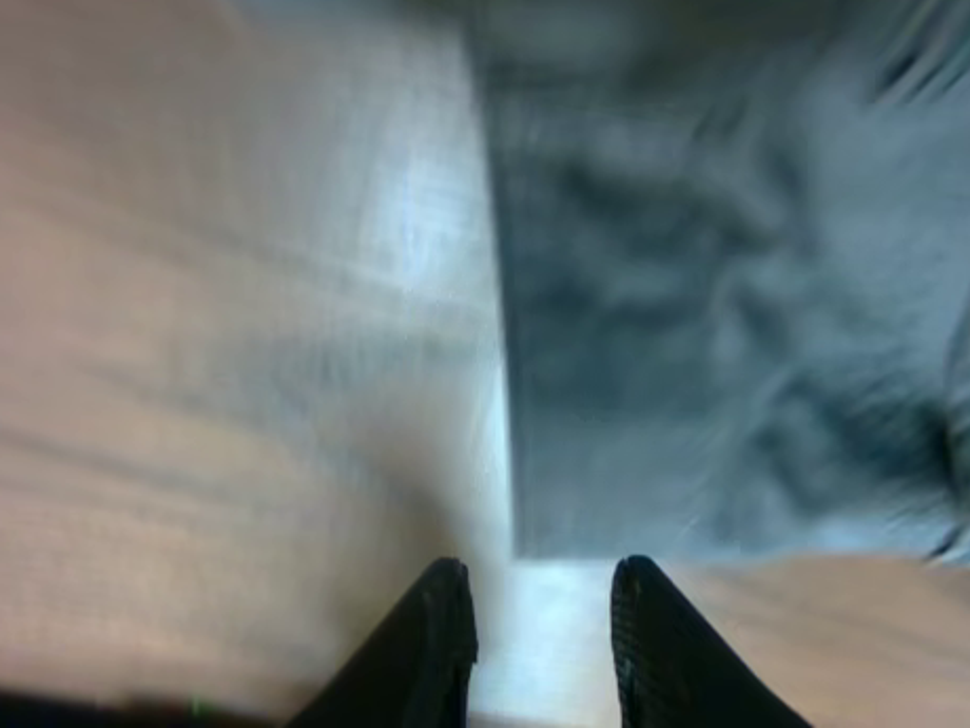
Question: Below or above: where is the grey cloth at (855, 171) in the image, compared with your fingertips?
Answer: The grey cloth at (855, 171) appears above the fingertips in the image.

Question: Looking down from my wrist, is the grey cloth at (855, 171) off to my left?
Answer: no

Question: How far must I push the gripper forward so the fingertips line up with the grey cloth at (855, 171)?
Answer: I'd say 2.7 inches.

